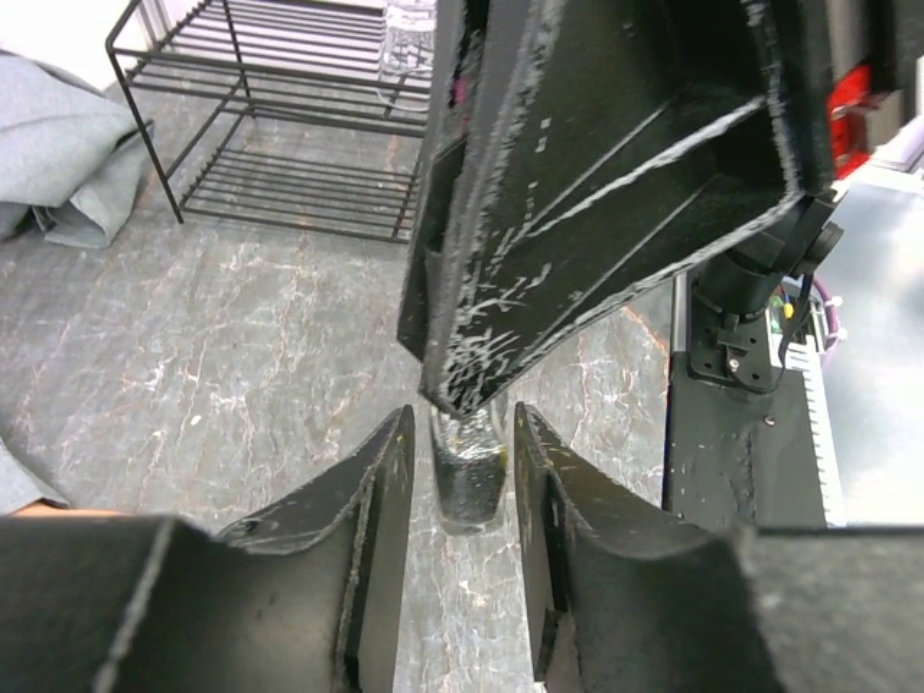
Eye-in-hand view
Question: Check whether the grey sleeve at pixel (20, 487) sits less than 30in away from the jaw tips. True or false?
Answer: true

